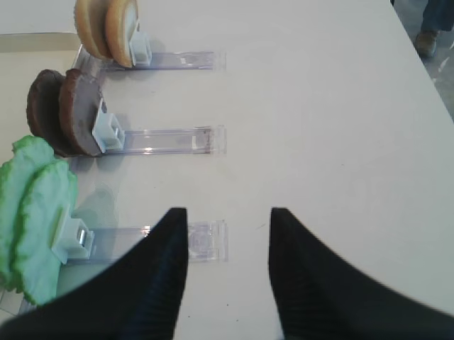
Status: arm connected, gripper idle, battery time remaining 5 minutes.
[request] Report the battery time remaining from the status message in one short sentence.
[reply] The battery has 5 minutes remaining.
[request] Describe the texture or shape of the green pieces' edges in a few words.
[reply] Wavy and ruffled
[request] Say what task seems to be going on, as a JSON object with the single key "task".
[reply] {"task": "picking up toy burger ingredients, perhaps to assemble a burger"}
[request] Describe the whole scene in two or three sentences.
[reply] A pale, smooth tabletop holds toy-like food pieces along its left side: tan bun-like rounds, dark brown discs and wavy green leaf-like pieces, with white blocks and clear strips beside them. Two dark gripper fingers reach in from the bottom edge. Part of a person's leg and shoe shows in the top right corner.
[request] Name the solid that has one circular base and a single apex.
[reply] A cone
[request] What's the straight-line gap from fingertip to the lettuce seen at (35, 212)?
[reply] 7.6 inches
